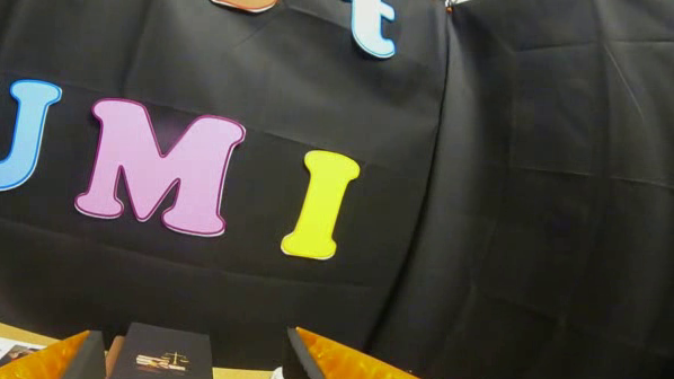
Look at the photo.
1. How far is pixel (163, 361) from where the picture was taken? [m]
roughly 0.507 m
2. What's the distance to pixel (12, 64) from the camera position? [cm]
roughly 58.1 cm
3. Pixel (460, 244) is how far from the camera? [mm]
roughly 1174 mm
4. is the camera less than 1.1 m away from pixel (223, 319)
yes
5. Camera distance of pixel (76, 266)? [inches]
roughly 27.0 in
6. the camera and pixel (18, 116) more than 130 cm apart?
no
